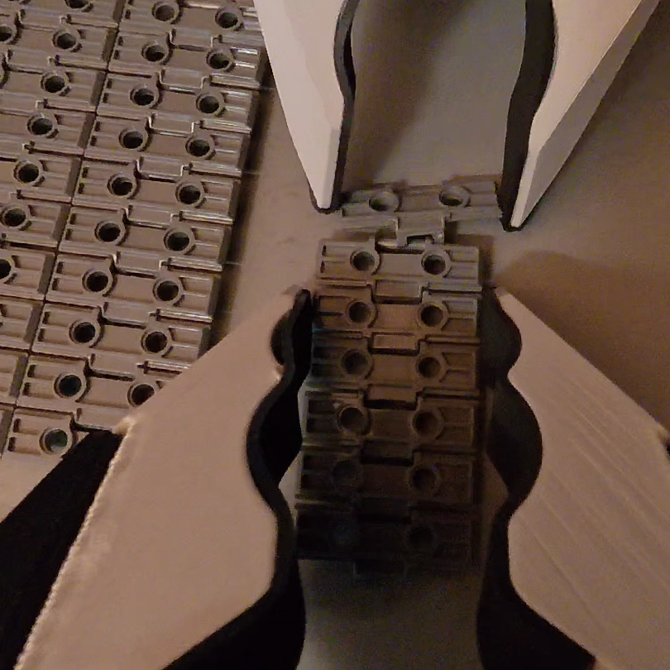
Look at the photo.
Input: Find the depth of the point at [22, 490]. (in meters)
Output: 0.152
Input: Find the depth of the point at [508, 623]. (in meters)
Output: 0.068
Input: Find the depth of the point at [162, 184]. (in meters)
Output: 0.164
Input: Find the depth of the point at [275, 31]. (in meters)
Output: 0.130
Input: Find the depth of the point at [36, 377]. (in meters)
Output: 0.152
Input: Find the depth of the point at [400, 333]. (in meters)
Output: 0.148
